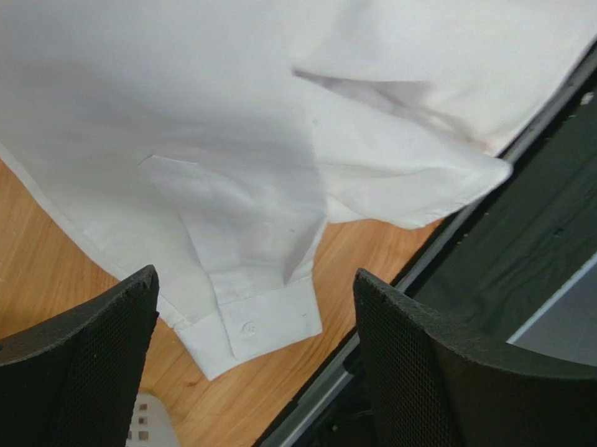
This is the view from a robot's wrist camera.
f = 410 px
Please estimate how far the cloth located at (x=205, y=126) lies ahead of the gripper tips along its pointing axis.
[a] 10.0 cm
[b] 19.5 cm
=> a
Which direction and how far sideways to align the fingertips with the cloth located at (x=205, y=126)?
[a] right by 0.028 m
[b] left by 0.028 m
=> b
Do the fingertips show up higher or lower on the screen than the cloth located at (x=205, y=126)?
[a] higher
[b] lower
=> b
